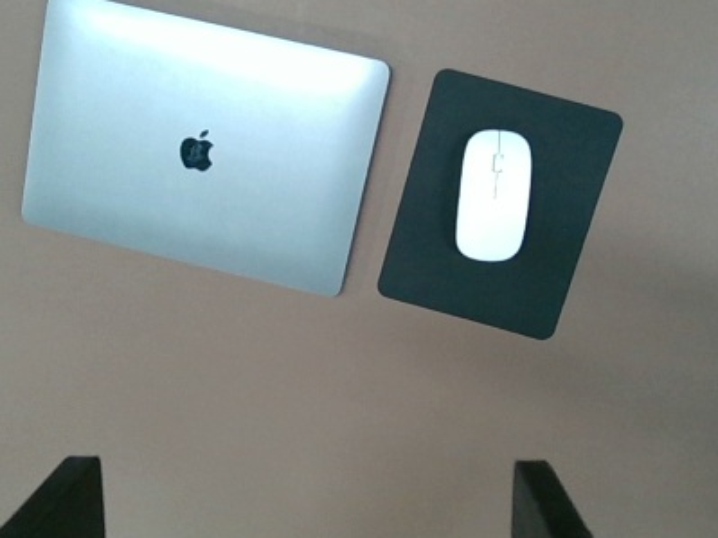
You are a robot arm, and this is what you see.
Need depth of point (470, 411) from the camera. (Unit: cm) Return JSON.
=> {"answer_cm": 66}
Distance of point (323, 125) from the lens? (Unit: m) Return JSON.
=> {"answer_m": 0.59}
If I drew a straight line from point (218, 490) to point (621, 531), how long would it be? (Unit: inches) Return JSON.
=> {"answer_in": 15}
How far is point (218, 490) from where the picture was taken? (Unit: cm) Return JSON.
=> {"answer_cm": 70}
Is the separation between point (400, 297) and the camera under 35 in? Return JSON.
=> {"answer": true}
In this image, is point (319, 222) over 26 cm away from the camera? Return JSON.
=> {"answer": true}
